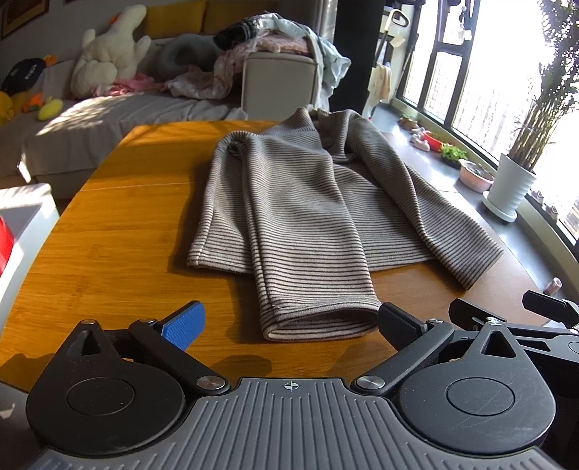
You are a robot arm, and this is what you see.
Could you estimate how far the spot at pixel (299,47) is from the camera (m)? 0.768 m
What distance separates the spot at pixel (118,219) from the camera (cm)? 25.0 cm
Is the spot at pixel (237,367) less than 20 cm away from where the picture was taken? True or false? true
